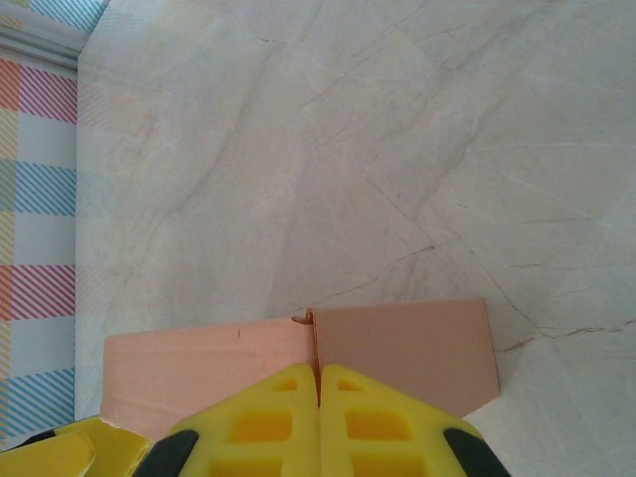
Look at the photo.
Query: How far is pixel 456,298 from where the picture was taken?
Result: 17.2 centimetres
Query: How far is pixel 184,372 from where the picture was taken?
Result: 13.5 centimetres
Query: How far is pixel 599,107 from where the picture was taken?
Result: 13.7 centimetres
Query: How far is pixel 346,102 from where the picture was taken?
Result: 22.3 centimetres
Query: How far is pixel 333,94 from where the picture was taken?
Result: 23.1 centimetres
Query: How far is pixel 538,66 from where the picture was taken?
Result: 15.2 centimetres
